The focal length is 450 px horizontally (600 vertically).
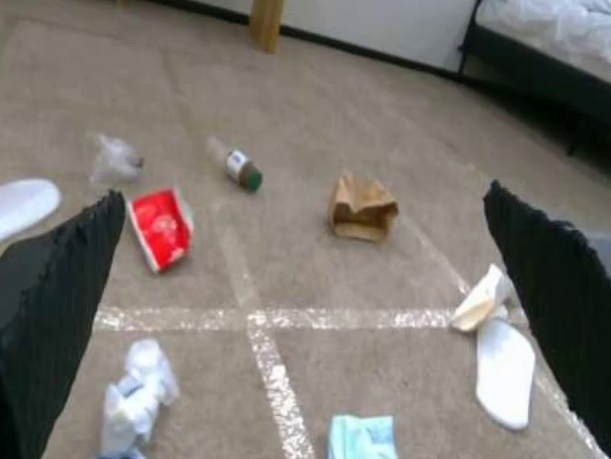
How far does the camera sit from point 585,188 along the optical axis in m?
2.106

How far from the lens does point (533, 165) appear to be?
7.014 feet

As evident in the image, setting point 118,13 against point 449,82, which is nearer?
point 118,13

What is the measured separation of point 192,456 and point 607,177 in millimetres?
2512

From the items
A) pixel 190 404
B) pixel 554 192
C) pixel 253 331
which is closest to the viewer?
pixel 190 404

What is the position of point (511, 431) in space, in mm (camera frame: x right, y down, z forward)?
(334, 247, 759)

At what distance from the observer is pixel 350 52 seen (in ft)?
9.458

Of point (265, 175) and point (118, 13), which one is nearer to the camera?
point (265, 175)

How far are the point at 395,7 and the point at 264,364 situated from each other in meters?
2.605

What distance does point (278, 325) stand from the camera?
765 millimetres

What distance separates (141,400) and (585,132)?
9.421 feet

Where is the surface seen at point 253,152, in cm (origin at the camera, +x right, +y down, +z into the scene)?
(-15.4, -16.7, 127.4)

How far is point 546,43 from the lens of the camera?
2694 millimetres

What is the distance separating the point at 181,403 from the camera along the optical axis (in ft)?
1.931

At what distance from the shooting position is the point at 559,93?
8.729ft

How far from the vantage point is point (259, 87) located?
1.761 meters

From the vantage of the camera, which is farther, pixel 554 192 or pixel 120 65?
pixel 554 192

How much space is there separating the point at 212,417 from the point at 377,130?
1360mm

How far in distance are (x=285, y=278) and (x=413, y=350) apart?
0.838 ft

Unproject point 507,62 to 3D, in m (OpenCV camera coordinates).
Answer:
(1.303, -0.815, 2.952)

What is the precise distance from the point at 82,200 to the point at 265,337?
1.418 feet

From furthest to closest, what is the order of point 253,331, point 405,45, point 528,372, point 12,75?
point 405,45, point 12,75, point 528,372, point 253,331

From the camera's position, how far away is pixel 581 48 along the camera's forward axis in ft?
8.254
